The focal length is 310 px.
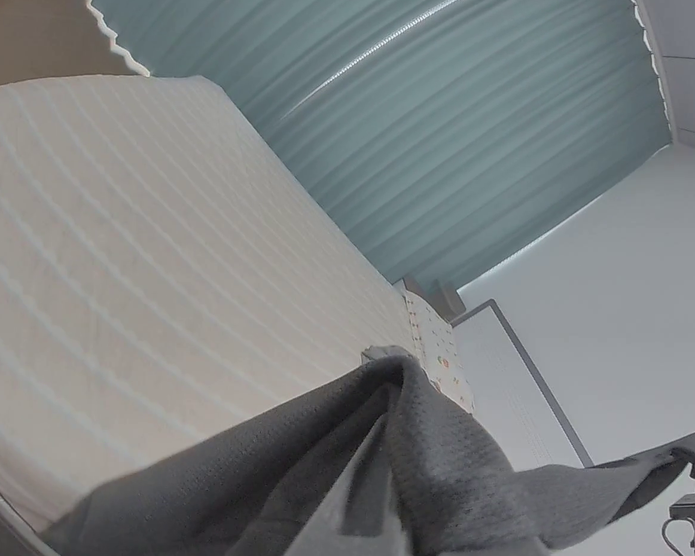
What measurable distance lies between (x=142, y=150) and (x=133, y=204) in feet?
0.634

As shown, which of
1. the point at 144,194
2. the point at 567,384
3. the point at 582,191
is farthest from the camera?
the point at 582,191

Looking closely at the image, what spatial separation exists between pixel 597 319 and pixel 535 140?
3.869ft

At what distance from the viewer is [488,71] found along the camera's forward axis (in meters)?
1.414

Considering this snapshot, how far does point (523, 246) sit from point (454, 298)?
2.179 feet

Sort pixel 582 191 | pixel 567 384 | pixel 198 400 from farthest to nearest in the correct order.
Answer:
pixel 582 191, pixel 567 384, pixel 198 400

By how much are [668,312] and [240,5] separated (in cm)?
272.0

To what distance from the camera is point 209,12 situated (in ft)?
4.245

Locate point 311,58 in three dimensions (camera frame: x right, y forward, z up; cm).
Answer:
(-23.5, 143.7, 114.9)

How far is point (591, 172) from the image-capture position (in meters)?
1.693

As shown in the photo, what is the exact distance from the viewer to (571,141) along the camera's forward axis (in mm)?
1589

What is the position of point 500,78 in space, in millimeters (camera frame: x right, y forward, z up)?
(846, 1429, 1165)

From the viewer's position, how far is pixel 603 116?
57.74 inches

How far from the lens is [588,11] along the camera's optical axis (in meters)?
1.109

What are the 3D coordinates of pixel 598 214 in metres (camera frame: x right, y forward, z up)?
(1.746, 1.693, 0.432)

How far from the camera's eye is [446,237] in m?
2.024

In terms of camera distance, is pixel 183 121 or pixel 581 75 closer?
pixel 183 121

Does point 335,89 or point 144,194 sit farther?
point 335,89

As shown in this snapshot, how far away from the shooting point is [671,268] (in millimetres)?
1086

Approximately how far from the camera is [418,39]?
135.4cm

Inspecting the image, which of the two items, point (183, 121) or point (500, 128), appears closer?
point (183, 121)

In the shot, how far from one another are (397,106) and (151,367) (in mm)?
1662

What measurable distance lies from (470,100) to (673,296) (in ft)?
5.158
